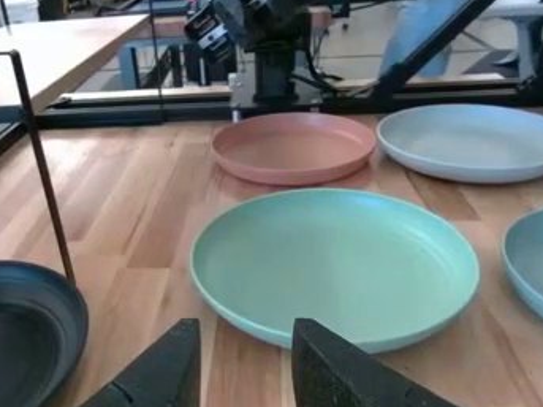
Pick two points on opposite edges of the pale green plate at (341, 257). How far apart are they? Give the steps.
Real size ≈ 19.4 cm
Edges: (190, 261), (478, 277)
Apparent size = √((478 − 190)² + (277 − 261)²) = 288 px
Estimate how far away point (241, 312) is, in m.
0.36
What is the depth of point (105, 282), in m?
0.41
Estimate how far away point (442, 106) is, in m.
0.63
